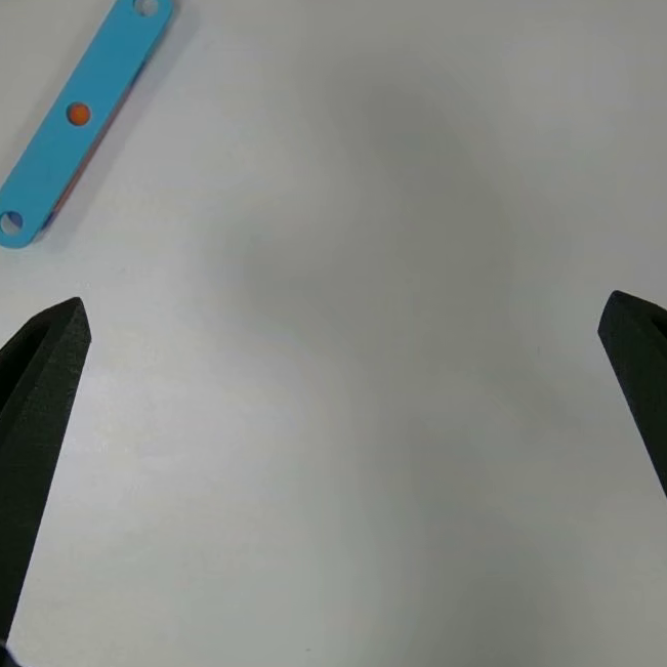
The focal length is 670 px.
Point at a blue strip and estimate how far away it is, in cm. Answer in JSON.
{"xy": [122, 44], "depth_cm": 26.0}
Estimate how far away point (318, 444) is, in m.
0.29
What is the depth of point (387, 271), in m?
0.29
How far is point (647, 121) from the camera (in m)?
0.30
